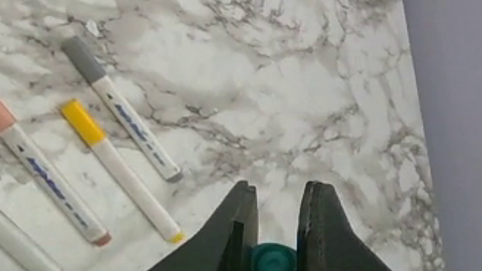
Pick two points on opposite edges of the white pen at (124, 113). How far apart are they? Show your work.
Actual size: about 12.0 cm
Endpoints: (68, 40), (175, 180)
Size in pixels = sqrt((175 - 68)^2 + (180 - 40)^2) = 176 px
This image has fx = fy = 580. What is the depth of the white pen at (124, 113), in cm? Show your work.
Depth = focal length * actual size / size in pixels = 580 * 12.0 / 176 = 39.5 cm
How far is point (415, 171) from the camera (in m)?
0.756
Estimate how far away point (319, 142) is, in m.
0.587
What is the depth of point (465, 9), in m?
0.813
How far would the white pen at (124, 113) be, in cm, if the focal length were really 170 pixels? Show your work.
Depth = focal length * actual size / size in pixels = 170 * 12.0 / 176 = 11.6 cm
